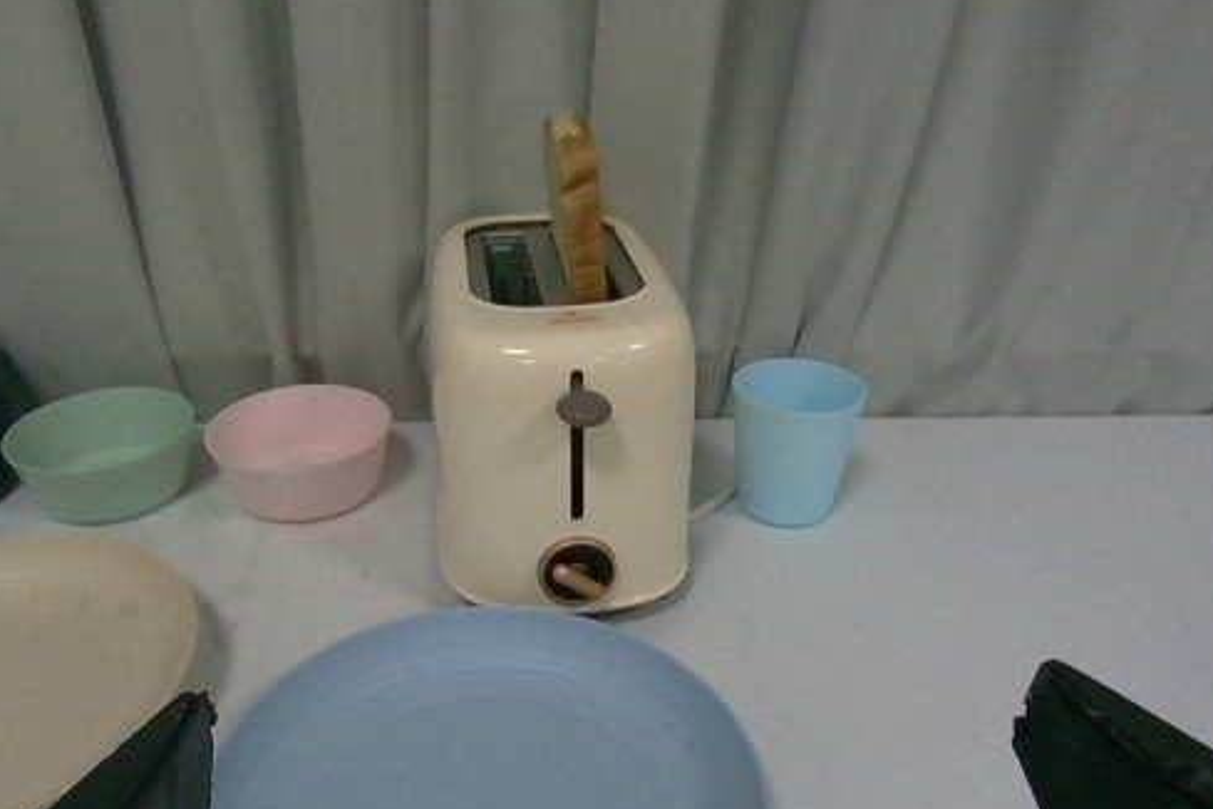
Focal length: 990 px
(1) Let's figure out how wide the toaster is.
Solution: Around 12.7 centimetres.
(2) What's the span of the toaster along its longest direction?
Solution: Around 17.9 centimetres.
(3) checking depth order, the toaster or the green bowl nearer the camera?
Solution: The toaster.
